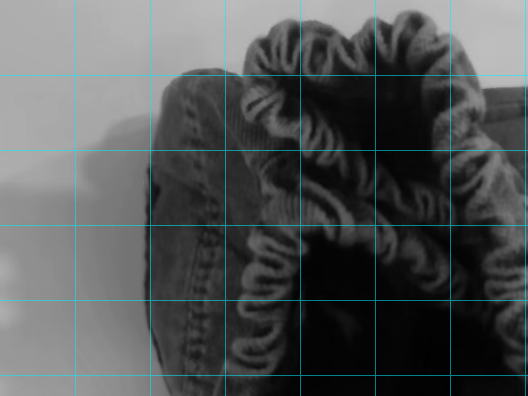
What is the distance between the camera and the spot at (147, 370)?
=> approximately 304 millimeters
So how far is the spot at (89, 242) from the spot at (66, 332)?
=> approximately 46 millimeters
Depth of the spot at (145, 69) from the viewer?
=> approximately 326 millimeters
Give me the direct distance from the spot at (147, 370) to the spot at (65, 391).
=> approximately 40 millimeters
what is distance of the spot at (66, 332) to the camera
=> approximately 296 millimeters
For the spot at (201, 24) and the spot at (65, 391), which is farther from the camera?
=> the spot at (201, 24)
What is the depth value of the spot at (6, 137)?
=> approximately 302 millimeters
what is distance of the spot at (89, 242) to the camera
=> approximately 308 millimeters
